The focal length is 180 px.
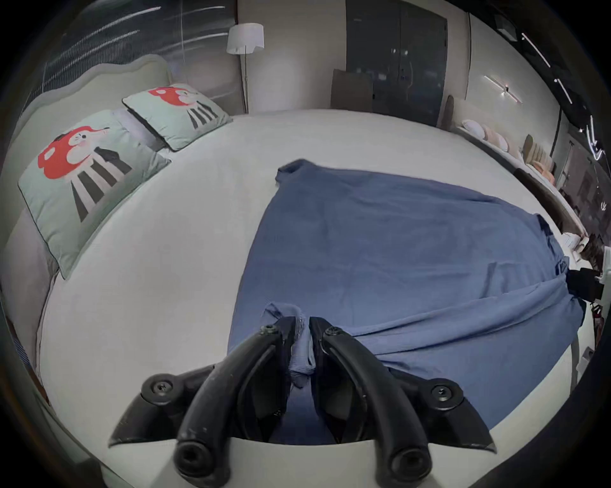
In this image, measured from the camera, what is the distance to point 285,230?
0.184 m

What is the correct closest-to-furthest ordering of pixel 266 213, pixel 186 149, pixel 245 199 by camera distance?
pixel 266 213, pixel 245 199, pixel 186 149

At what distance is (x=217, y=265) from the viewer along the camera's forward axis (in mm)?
162

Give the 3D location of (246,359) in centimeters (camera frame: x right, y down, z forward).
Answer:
(-2.5, 4.9, 6.3)

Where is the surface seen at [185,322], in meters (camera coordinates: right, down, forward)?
(-0.102, 0.067, 0.122)

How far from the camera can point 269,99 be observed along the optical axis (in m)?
1.848

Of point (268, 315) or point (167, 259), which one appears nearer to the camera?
point (268, 315)

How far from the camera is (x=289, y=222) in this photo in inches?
7.52

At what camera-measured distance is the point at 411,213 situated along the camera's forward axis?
0.645 feet

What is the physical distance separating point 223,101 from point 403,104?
7.575 ft

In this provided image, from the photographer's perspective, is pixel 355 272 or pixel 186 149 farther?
pixel 186 149

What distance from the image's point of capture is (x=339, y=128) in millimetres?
500

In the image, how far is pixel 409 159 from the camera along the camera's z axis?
332 millimetres

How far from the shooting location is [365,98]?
1.212 meters

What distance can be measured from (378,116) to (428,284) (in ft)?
3.279

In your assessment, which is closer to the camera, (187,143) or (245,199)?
(245,199)

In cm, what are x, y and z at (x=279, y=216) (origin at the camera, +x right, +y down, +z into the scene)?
(-2.9, -3.0, 19.7)

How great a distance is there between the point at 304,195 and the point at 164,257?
186mm

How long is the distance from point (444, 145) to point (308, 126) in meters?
0.509

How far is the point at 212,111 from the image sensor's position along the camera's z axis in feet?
1.970

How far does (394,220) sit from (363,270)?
79 mm

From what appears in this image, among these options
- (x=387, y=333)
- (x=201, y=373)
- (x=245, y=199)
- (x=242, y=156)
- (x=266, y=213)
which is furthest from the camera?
(x=242, y=156)

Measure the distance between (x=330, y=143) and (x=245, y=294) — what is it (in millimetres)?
387
